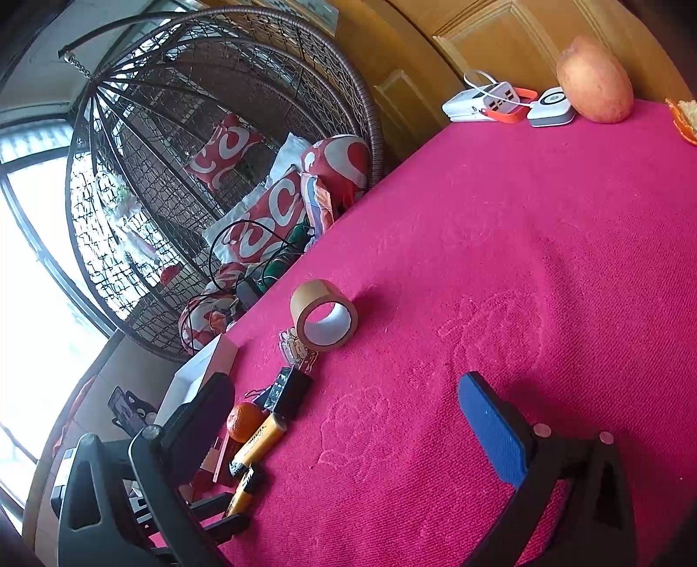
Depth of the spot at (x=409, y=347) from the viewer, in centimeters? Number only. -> 17.1
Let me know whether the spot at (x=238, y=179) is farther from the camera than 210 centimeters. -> nope
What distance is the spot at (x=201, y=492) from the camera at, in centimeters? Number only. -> 21.8
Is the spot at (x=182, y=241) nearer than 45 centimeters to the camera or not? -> nope
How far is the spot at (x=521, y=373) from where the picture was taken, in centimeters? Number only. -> 10.2
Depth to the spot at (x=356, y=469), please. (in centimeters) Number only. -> 13.4
